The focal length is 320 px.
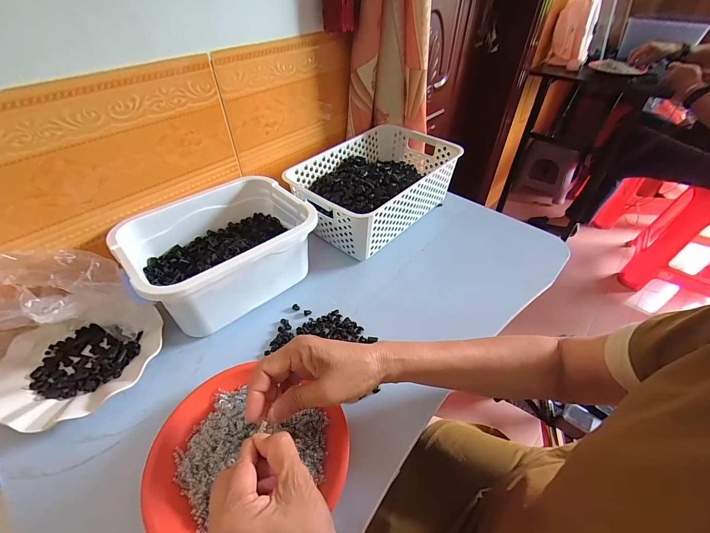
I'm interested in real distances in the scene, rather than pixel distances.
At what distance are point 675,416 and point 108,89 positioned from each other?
600 millimetres

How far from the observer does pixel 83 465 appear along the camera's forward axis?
33.5 cm

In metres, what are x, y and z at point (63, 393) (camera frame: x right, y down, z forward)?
(-0.347, 0.151, 0.382)

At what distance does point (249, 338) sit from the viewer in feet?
1.513

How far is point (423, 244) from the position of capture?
595 mm

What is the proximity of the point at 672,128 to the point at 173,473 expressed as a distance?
1.586 meters

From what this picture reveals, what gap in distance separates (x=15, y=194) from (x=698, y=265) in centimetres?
229.9

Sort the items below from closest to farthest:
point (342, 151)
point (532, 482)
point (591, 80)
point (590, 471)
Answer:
1. point (590, 471)
2. point (532, 482)
3. point (342, 151)
4. point (591, 80)

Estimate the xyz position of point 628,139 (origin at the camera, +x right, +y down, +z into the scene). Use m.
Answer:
(1.018, -0.471, 1.195)

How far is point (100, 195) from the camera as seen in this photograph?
426 mm

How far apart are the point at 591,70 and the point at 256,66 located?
1.300 metres

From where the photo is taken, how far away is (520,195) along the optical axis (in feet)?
5.642

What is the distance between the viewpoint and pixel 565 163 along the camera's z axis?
1.633 m

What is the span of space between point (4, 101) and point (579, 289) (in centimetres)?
163.6

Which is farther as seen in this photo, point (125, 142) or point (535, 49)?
point (535, 49)

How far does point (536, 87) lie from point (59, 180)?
5.018 ft

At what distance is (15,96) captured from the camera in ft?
1.079

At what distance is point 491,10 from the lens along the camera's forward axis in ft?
3.449

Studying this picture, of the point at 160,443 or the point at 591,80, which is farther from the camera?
the point at 591,80

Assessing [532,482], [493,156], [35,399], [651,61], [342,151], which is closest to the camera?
[532,482]

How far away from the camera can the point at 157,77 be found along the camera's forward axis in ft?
1.349

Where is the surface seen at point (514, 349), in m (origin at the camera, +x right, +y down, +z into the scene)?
(0.176, 0.091, 0.355)

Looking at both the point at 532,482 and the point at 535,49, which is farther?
the point at 535,49
